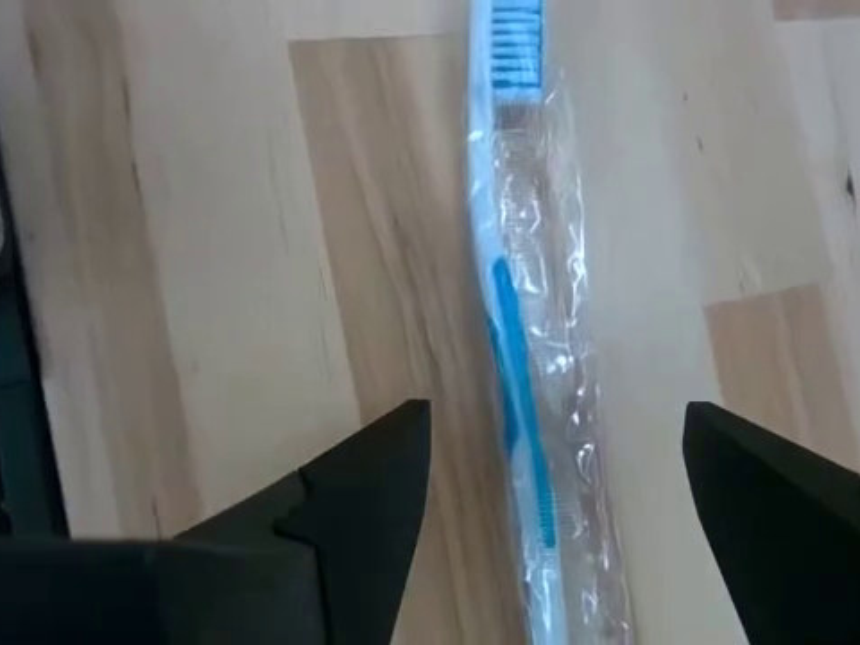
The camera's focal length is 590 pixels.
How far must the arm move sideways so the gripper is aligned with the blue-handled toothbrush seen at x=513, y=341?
0.3 inches left

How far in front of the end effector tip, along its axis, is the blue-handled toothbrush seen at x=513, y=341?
0.7 inches

